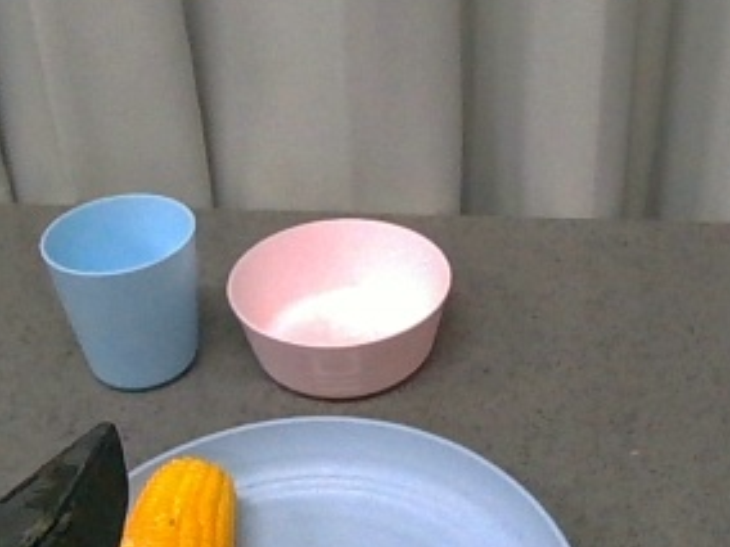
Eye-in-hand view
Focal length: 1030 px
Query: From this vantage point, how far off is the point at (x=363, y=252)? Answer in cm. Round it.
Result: About 60 centimetres
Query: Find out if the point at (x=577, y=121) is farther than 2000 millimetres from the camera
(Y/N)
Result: N
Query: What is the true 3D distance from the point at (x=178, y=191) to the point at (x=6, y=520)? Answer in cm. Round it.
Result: About 64 centimetres
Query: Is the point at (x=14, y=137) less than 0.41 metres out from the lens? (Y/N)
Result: N
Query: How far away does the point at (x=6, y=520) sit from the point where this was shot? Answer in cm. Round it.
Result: About 9 centimetres
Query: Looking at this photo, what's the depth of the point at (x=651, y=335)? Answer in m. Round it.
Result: About 0.57 metres
